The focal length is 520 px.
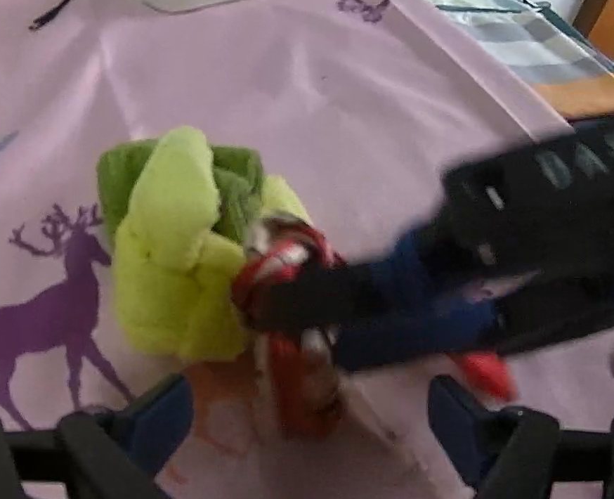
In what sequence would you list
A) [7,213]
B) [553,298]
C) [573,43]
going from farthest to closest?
[573,43] > [7,213] > [553,298]

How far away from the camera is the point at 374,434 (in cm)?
19.9

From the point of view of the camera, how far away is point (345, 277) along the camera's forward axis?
0.145 metres

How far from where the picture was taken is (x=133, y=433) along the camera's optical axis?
10.2 centimetres

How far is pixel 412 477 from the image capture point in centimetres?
19.0

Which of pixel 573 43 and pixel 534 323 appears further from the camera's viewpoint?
pixel 573 43

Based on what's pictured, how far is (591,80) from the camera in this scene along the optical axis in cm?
61.4

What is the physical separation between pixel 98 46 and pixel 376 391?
287mm

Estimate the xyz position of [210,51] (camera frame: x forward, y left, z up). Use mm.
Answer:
(339, 67, 136)

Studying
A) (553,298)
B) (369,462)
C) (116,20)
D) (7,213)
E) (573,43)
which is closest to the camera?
(553,298)

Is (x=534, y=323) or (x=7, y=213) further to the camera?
(x=7, y=213)

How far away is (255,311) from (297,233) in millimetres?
33

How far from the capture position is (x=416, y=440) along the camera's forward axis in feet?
0.652

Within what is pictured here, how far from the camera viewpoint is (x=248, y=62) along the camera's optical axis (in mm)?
338

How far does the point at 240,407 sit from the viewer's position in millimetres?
197

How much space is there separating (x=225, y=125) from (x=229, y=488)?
0.198 meters

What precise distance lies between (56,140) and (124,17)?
0.475ft

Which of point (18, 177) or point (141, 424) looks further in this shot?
point (18, 177)

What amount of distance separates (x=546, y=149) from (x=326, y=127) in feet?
0.709

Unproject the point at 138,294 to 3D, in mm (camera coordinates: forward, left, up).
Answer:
(185, 62, -16)

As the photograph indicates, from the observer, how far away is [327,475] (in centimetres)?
18.6

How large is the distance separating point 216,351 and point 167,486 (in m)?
0.055

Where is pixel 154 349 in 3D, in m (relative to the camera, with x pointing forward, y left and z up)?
(0.193, 0.059, -0.038)
